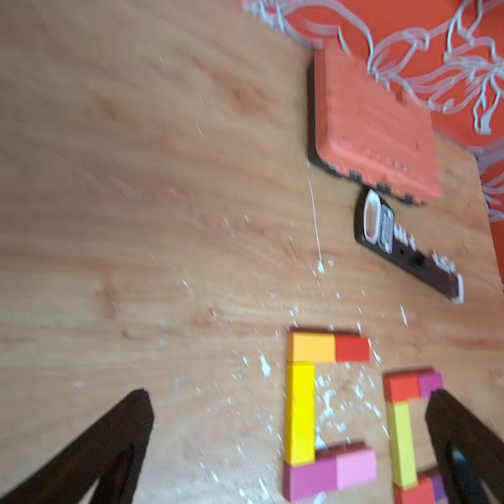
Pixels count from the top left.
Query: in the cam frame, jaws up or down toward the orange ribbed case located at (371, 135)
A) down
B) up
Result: B
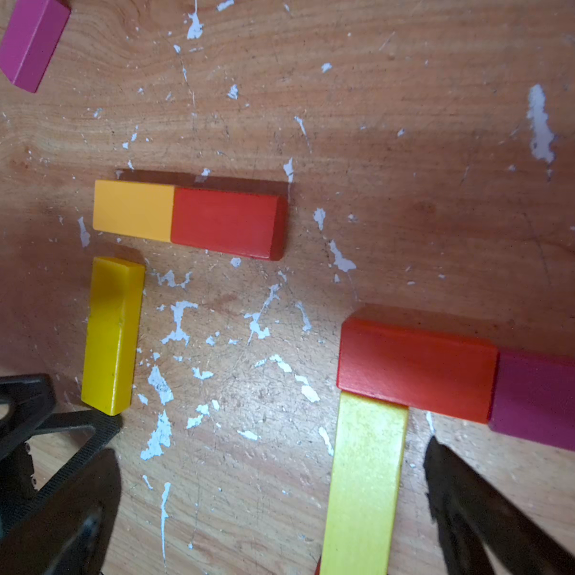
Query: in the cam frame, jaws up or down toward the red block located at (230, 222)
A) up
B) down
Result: A
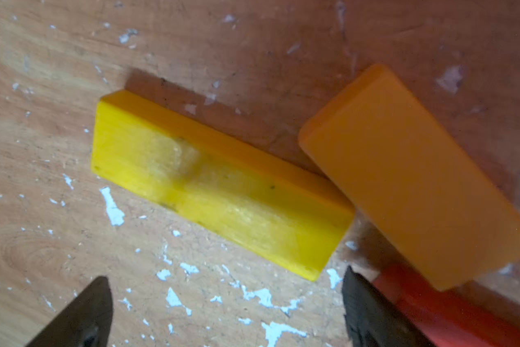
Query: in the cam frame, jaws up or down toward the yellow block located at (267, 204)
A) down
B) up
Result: B
